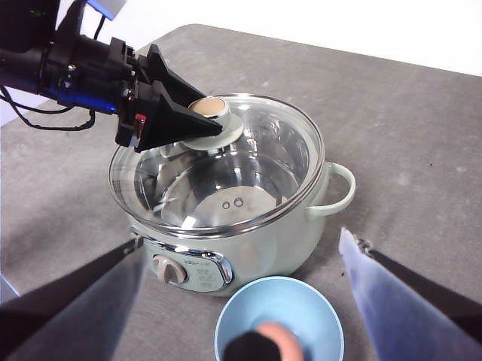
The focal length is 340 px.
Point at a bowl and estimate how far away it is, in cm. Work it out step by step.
Position in the image: (241, 315)
Opposite edges: (218, 318), (338, 318)
Apparent size = 338 - 218 = 120 px
Actual size ~ 11.7 cm
Distance from the camera = focal length * actual size / apparent size = 340 * 11.7 / 120 = 33.1 cm
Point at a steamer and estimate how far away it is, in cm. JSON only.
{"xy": [287, 241], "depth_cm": 34.3}
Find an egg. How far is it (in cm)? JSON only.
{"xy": [280, 336], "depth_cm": 33.3}
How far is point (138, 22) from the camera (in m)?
0.982
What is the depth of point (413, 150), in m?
0.546
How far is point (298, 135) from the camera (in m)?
0.402
